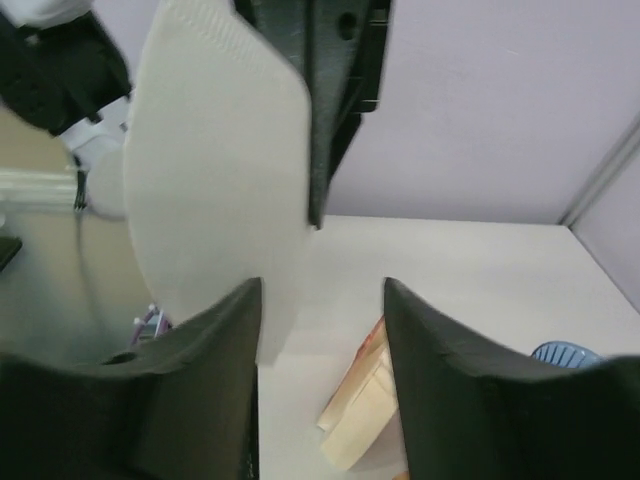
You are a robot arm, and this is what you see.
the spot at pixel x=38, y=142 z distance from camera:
647 mm
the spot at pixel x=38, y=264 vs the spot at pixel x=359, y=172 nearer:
the spot at pixel x=38, y=264
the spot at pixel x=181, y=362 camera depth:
73 mm
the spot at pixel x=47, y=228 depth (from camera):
628 mm
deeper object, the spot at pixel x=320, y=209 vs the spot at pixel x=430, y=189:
the spot at pixel x=430, y=189
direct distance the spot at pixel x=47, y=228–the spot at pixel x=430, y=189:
701 mm
